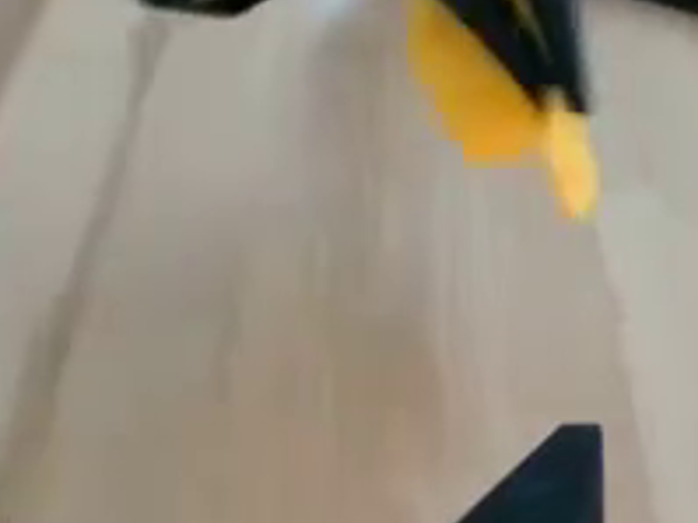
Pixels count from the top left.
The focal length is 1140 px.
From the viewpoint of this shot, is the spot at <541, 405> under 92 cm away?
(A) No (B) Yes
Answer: B
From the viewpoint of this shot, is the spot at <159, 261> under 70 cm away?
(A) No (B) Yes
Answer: B
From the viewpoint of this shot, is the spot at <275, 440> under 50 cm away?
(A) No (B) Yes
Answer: B
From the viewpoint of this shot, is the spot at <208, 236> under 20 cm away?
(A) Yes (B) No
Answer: B
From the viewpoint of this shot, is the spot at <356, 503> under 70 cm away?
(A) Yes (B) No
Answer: A
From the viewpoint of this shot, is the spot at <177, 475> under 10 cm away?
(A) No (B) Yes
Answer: A
